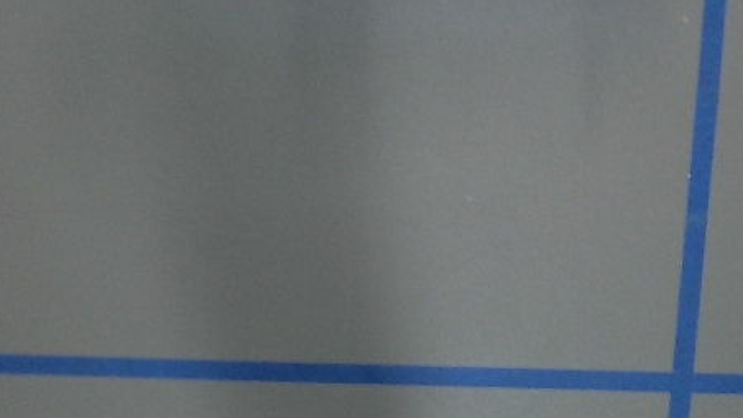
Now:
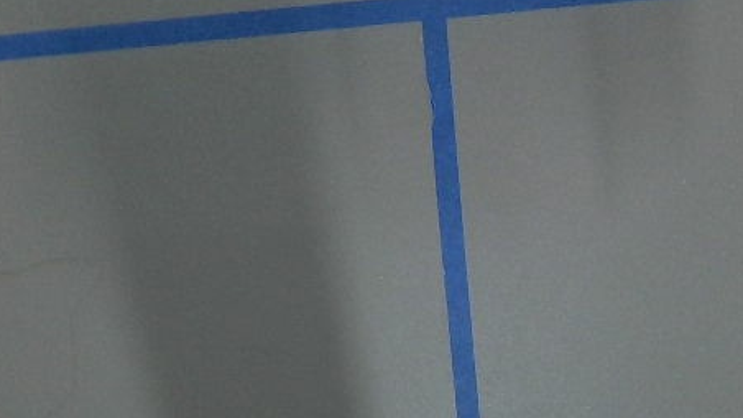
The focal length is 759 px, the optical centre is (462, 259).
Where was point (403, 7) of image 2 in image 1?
[657, 380]
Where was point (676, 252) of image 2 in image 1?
out of view
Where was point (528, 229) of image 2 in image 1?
out of view
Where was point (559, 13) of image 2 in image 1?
out of view
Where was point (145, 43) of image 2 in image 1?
[432, 382]
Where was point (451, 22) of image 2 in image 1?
[695, 396]
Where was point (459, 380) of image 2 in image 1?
out of view
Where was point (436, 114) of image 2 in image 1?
out of view
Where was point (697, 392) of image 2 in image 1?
out of view
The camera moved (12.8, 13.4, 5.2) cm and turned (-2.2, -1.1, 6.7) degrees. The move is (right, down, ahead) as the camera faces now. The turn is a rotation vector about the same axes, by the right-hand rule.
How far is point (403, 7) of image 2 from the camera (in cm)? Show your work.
In image 1: (657, 380)
Lens distortion: small
Without the rotation = (657, 380) rotated by (2.2, 1.1, -6.7) degrees = (683, 327)
Shift in y = 327 - 7 = 320 px
Pixels from centre = 327 - 259 = 68 px
Depth = (focal length * move down - pixels from centre * move ahead) / shift = (759 * 13.4 - 68 * 5.2) / 320 = (10170.6 - 353.6) / 320 = 9817 / 320 = 30.7 cm
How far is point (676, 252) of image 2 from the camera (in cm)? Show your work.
In image 1: out of view, so can't triangulate
Depth: about 32.5 cm
